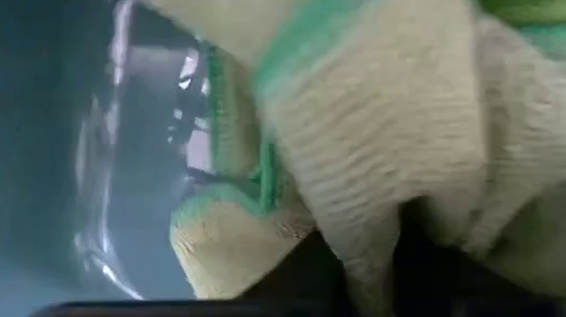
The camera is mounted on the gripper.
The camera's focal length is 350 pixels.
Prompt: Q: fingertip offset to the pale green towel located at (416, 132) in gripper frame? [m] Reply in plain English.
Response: 0.006 m to the right, 0.036 m up and 0.024 m back.

